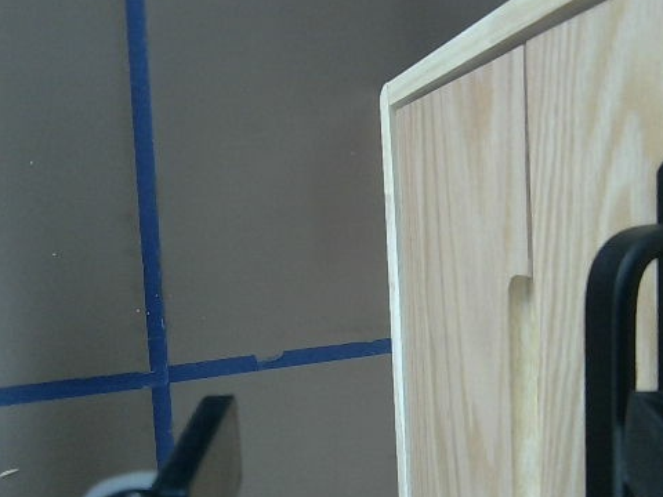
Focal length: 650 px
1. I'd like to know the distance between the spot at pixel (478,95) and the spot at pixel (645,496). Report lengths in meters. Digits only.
0.190
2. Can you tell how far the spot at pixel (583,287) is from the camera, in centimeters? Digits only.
21.4
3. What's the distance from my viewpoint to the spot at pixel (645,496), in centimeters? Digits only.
12.8
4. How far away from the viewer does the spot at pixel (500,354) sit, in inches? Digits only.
10.6
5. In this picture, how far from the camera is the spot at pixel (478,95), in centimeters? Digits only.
27.7
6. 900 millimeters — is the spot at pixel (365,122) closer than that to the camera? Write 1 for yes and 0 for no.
1
